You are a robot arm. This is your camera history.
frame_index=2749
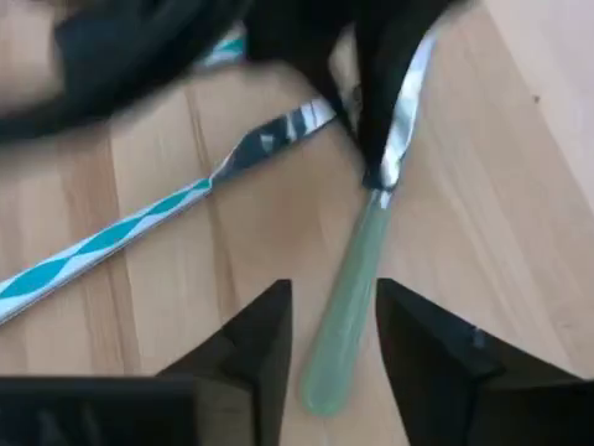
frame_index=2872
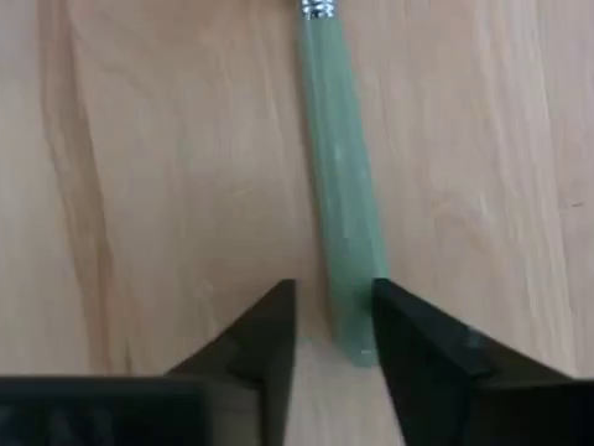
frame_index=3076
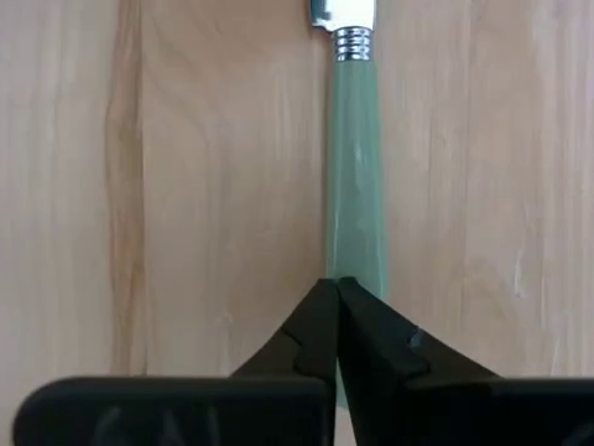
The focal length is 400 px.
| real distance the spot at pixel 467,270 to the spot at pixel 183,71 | 8 centimeters |
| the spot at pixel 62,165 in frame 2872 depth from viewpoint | 10 centimeters |
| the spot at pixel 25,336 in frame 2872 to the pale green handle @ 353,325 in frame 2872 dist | 9 centimeters |
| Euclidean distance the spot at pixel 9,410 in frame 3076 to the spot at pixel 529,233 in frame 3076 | 14 centimeters |
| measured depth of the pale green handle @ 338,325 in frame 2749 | 18 centimeters |
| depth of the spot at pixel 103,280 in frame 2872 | 10 centimeters |
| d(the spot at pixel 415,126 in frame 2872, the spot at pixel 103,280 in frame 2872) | 10 centimeters |
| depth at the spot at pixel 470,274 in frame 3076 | 10 centimeters |
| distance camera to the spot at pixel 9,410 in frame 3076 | 10 centimeters |
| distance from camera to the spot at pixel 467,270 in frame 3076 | 10 centimeters |
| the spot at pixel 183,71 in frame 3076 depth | 9 centimeters |
